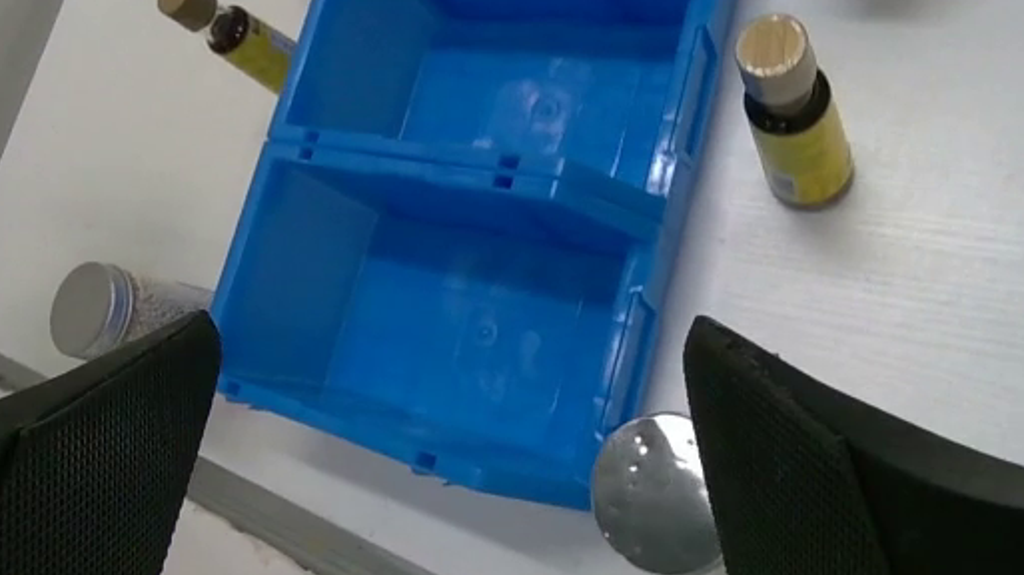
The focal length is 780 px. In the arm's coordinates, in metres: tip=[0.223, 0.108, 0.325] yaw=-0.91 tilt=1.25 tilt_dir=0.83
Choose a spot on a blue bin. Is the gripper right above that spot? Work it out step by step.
Blue bin: at (440, 290)
Going straight down, the gripper lands at: (675, 415)
Gap right in the image ~ -0.187 m
Gap up in the image ~ 0.105 m
Image right, in the arm's axes = (cos(yaw), sin(yaw)) = (cos(-0.91), sin(-0.91)) = (0.614, -0.790)
Image up, in the arm's axes = (-sin(yaw), cos(yaw)) = (0.790, 0.614)
Move = gap right * image right + gap up * image up = -0.187 * (0.614, -0.790) + 0.105 * (0.790, 0.614) = (-0.032, 0.212) m
New position = tip + move = (0.223, 0.108) + (-0.032, 0.212) = (0.191, 0.320) m
Length of the move = sqrt((-0.032)**2 + 0.212**2) = 0.214 m
Lined up (within 0.02 m)? 0.214 >= 0.02, so no
